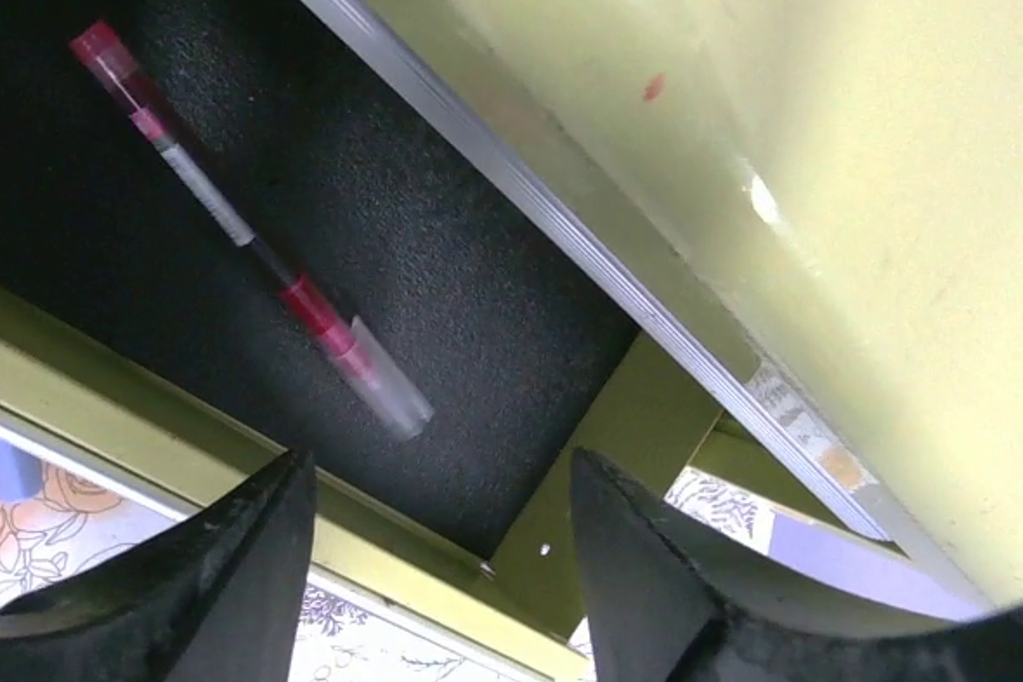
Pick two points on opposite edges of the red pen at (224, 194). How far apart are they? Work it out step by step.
Real span ≈ 14.7 cm
Opposite edges: (86, 28), (420, 431)
Span in pixels = sqrt((420 - 86)^2 + (431 - 28)^2) = 523 px
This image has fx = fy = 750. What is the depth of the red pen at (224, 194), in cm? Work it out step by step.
Depth = focal length * real span / span in pixels = 750 * 14.7 / 523 = 21.1 cm
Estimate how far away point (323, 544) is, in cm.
18.5
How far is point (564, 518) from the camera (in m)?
0.271
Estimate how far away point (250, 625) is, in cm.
10.1
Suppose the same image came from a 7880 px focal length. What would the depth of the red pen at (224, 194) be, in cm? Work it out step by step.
Depth = focal length * real span / span in pixels = 7880 * 14.7 / 523 = 221.5 cm
